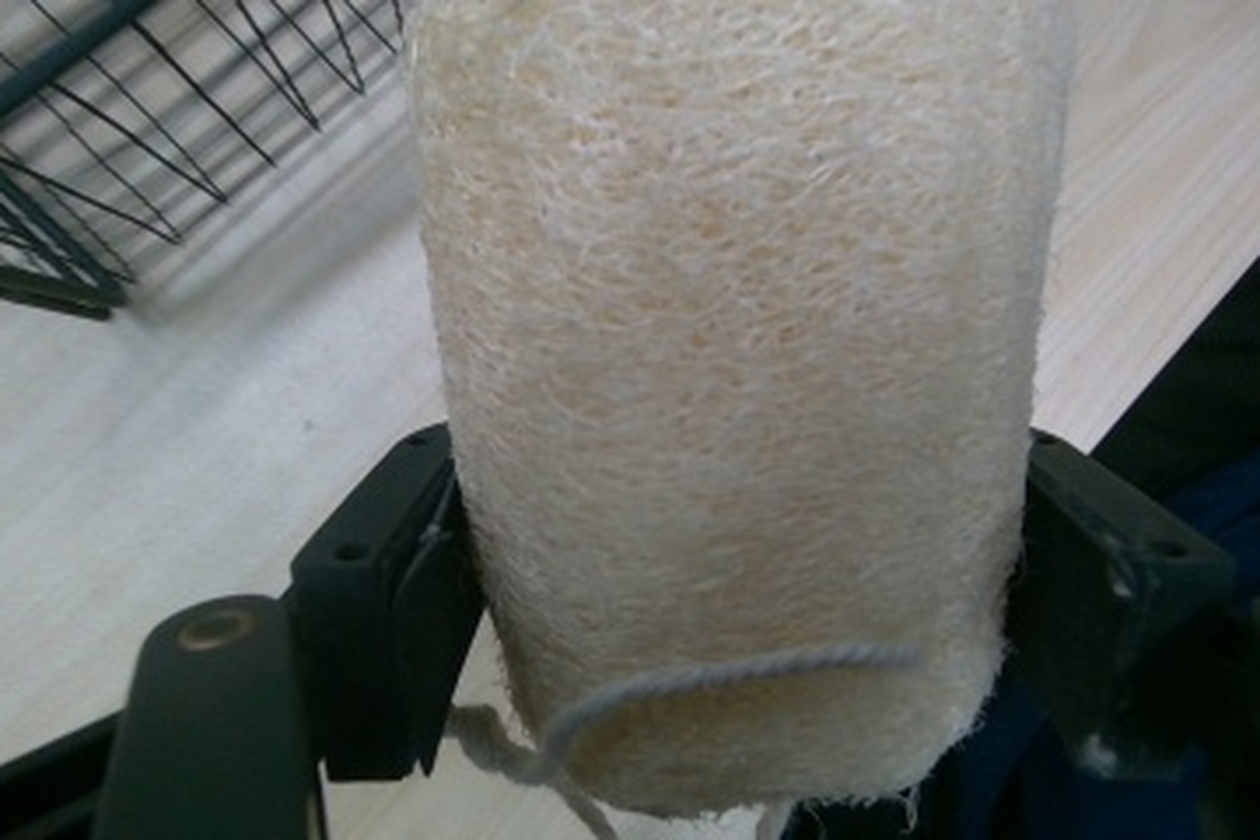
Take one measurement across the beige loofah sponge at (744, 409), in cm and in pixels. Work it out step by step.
Real size ≈ 5.0 cm
Endpoints: (449, 409), (1030, 409)
Apparent size = 1030 - 449 = 581 px
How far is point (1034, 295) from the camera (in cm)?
6.1
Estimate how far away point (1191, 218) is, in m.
0.228
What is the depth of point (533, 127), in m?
0.052
